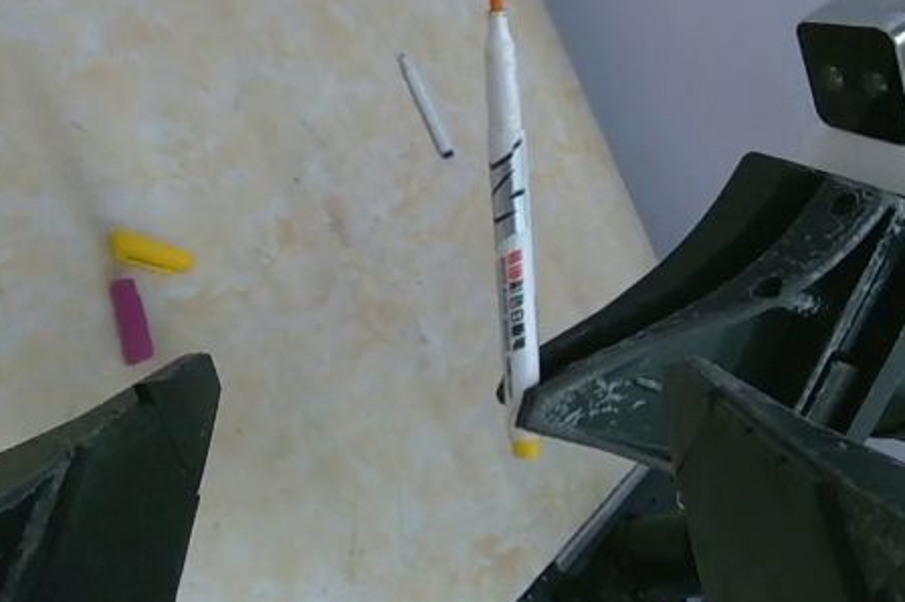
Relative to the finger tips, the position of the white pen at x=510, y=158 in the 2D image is higher.
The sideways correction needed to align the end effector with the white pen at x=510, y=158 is 1.7 cm right.
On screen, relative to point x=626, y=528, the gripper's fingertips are higher.
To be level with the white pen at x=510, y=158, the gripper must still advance 7.1 cm.
